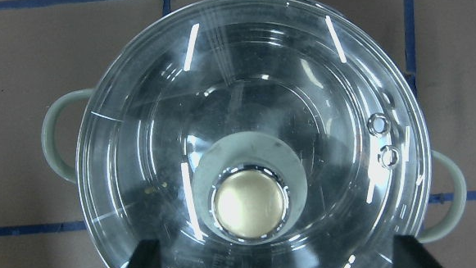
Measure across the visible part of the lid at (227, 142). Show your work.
True span ≈ 23.8 cm
Opposite edges: (78, 143), (427, 141)
Span in pixels = sqrt((427 - 78)^2 + (143 - 141)^2) = 349 px
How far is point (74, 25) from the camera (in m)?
0.384
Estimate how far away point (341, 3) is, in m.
0.376
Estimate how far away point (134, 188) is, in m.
0.302
